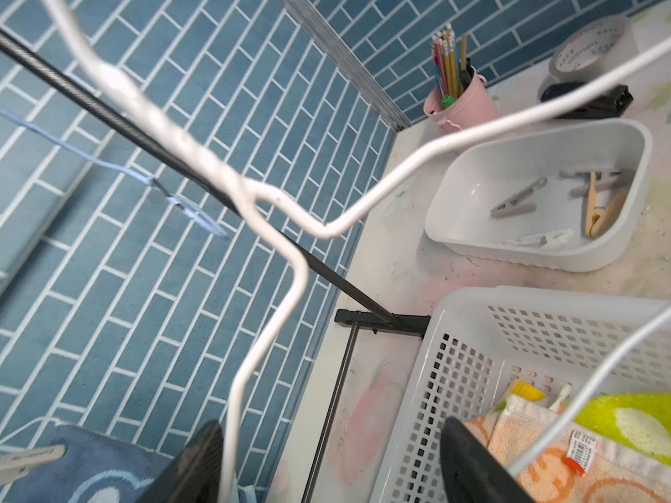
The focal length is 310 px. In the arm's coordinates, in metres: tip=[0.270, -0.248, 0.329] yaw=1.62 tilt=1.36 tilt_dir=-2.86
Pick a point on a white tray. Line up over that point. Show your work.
White tray: pixel (581, 256)
Where the gripper would land: below the picture
Error right in the picture ~ 0.087 m
Error up in the picture ~ 0.183 m
Picture right, in the arm's axes = (cos(yaw), sin(yaw)) = (cos(1.62), sin(1.62)) = (-0.049, 0.999)
Picture up, in the arm's axes = (-sin(yaw), cos(yaw)) = (-0.999, -0.049)
Move = error right * picture right + error up * picture up = 0.087 * (-0.049, 0.999) + 0.183 * (-0.999, -0.049) = (-0.187, 0.078) m
Goal = tip + move = (0.270, -0.248) + (-0.187, 0.078) = (0.083, -0.170) m
Length of the move = sqrt((-0.187)**2 + 0.078**2) = 0.203 m
Lined up already (within 0.02 m)? 0.203 >= 0.02, so no
